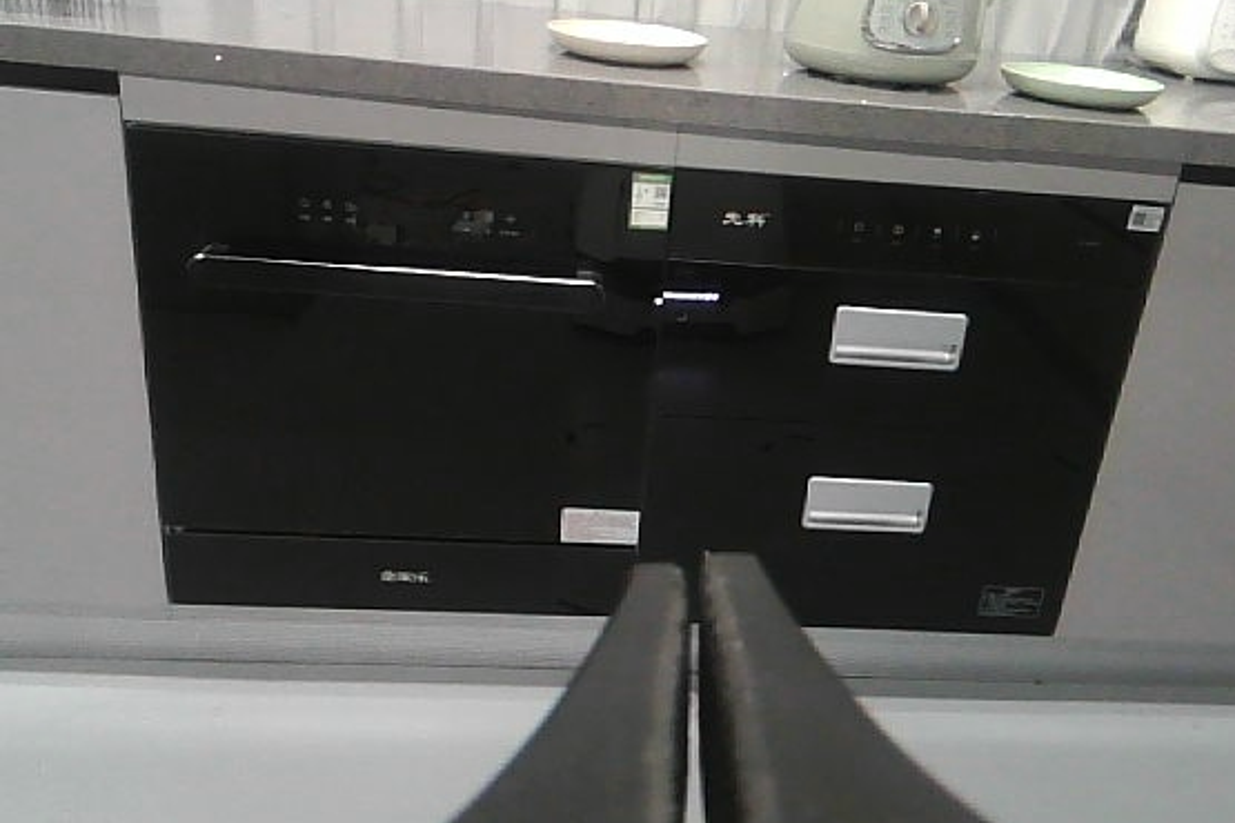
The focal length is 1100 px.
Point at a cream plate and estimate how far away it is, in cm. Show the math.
Pixel: (650, 45)
Edges: (554, 38), (703, 45)
Apparent size = √((703 - 554)² + (45 - 38)²) = 149 px
Physical size ≈ 17.4 cm
Distance from the camera = focal length · physical size / apparent size = 1100 · 17.4 / 149 = 128.5 cm
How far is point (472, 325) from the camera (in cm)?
128.2
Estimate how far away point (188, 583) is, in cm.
139.2
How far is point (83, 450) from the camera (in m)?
1.304
